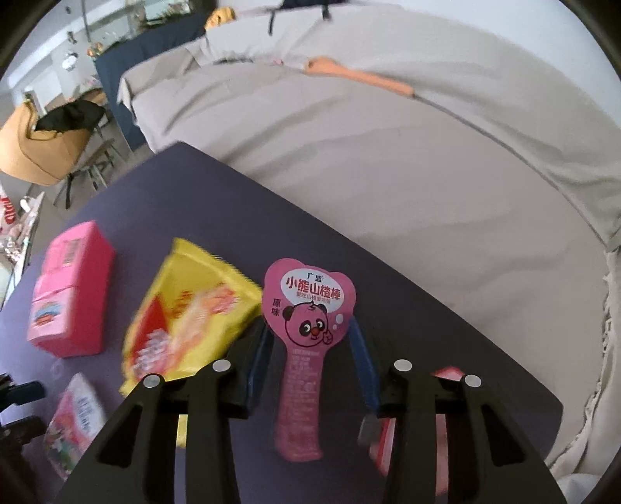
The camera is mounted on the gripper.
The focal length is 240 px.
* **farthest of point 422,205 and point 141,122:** point 141,122
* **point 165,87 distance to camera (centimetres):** 78.8
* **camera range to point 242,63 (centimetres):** 80.9
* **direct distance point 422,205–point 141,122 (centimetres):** 114.2
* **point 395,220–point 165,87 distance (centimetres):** 128.1
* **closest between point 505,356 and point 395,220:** point 505,356
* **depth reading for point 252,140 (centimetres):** 33.9
